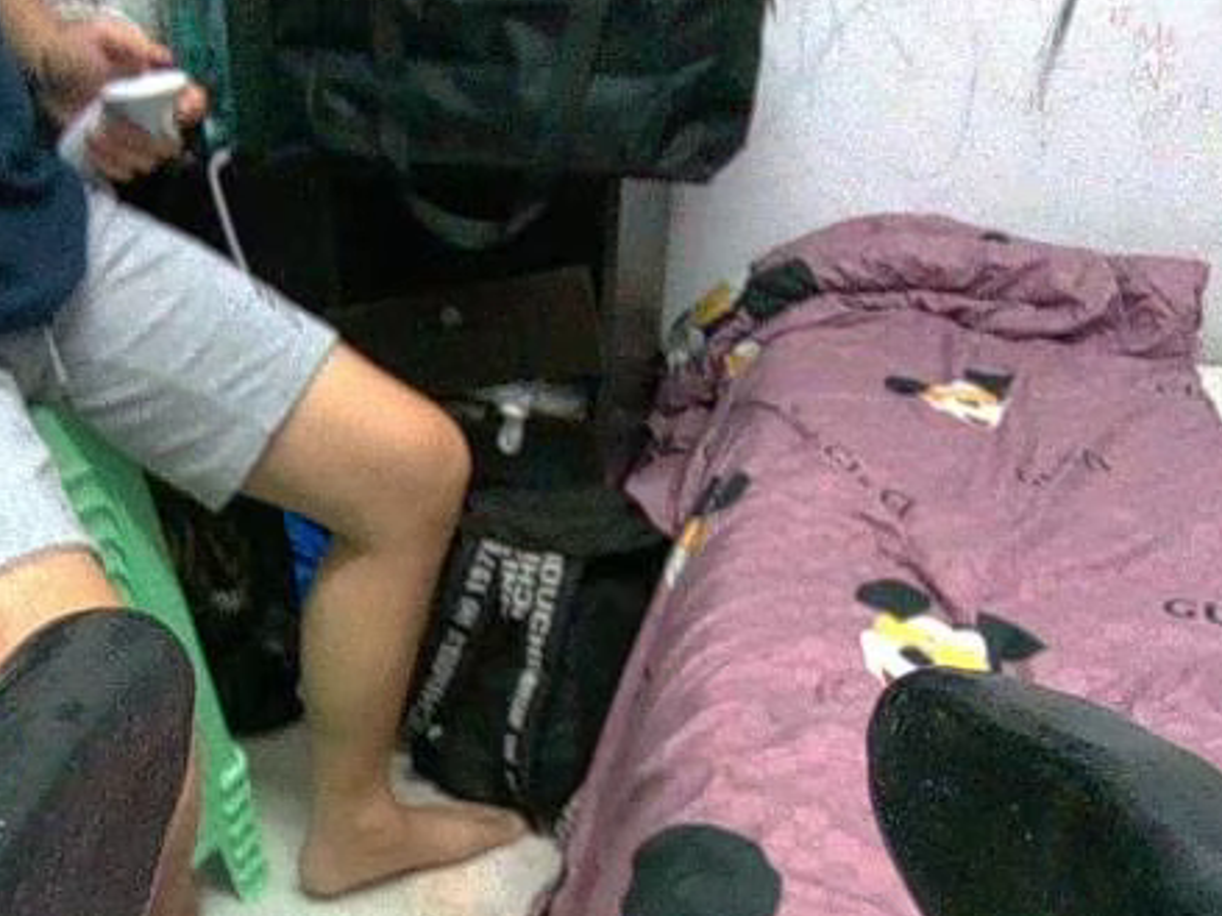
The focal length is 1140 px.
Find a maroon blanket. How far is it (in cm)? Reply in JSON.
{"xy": [947, 449], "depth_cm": 105.9}
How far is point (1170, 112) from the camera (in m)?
1.243
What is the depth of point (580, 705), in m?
1.229
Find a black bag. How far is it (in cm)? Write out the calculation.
Pixel: (546, 68)
Edges: (276, 101), (752, 101)
Apparent span = 752 - 276 = 476 px
Physical span ≈ 44.4 cm
Depth = focal length × physical span / apparent span = 1140 × 44.4 / 476 = 106.3 cm
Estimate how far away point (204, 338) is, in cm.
85.8
